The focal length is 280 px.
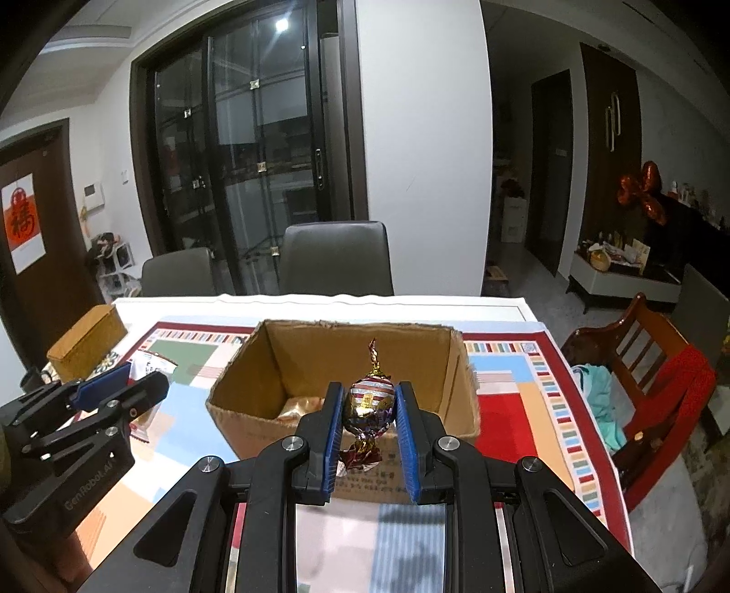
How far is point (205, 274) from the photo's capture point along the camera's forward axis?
82.0 centimetres

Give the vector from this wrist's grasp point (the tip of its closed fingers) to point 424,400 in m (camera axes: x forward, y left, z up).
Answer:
(0.230, -0.073, -0.079)

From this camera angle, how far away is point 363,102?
3.290 feet

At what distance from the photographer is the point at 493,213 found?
3074 mm

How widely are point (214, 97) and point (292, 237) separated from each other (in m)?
1.175

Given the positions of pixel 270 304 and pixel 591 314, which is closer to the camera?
pixel 270 304

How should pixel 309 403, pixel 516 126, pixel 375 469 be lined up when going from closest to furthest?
pixel 375 469 → pixel 309 403 → pixel 516 126

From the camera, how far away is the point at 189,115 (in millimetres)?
1141

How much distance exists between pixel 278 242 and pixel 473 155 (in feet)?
3.833

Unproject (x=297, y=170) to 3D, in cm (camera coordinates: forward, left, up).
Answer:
(131.6, 38.1, 75.7)

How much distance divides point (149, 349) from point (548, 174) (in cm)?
344.1

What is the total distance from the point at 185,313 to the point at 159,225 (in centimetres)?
144.9

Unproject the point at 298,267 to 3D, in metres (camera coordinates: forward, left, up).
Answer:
(0.942, 0.246, 0.162)

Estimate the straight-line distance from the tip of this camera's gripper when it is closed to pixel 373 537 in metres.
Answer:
0.227

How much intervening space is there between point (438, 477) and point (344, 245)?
895 mm

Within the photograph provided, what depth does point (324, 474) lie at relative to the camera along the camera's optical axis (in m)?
0.066

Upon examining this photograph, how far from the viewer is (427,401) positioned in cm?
36.0

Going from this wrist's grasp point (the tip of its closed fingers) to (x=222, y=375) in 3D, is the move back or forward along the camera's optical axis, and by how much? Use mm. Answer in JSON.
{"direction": "forward", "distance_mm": 113}

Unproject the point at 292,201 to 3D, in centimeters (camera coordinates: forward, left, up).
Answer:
(141.8, 42.1, 61.8)

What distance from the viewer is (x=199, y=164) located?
133.2 cm

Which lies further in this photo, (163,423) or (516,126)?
(516,126)

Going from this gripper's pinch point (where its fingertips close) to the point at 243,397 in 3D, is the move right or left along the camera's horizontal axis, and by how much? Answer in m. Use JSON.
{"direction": "left", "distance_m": 0.138}

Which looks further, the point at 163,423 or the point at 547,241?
the point at 547,241

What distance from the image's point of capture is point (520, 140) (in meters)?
2.642

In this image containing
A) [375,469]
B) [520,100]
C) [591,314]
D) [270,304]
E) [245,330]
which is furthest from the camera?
[520,100]

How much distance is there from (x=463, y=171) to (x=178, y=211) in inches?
71.45

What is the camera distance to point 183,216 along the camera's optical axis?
5.118ft
